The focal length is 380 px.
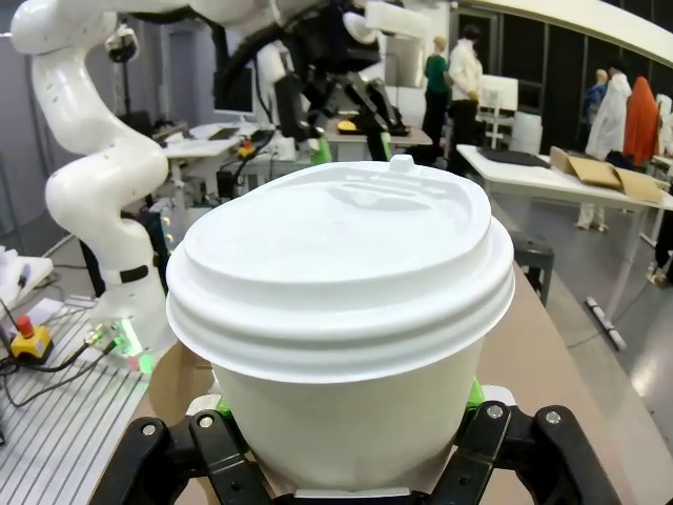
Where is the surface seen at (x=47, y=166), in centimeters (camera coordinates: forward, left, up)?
(328.6, 316.9, 102.7)

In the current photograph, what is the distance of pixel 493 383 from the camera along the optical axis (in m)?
0.46

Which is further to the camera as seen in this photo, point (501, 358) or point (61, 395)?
point (61, 395)

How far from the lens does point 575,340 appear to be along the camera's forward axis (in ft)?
6.22

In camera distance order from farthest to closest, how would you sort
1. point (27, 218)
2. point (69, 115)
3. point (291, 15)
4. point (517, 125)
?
point (517, 125)
point (27, 218)
point (69, 115)
point (291, 15)

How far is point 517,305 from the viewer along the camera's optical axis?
0.61 m

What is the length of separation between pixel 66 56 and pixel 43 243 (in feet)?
11.39

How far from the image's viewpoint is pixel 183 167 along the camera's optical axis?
2.19 metres

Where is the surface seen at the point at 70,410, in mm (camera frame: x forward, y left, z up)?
(549, 489, -277)

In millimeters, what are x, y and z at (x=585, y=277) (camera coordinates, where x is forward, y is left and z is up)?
(2514, -1907, -130)

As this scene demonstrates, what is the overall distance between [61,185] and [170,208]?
5.758ft

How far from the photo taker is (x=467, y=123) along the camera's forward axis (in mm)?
3836

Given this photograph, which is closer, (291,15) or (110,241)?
(291,15)

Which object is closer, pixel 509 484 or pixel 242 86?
pixel 509 484

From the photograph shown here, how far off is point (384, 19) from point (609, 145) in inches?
138.75

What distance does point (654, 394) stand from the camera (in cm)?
141.6

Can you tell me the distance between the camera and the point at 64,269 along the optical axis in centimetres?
256.1

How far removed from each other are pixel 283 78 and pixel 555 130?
21.123 feet

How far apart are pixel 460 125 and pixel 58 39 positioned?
13.241 feet

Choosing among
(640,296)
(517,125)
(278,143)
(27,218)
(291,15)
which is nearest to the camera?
(291,15)

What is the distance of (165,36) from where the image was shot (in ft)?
14.34

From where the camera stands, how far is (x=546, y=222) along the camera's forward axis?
345.1 cm

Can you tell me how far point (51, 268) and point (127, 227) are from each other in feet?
1.39
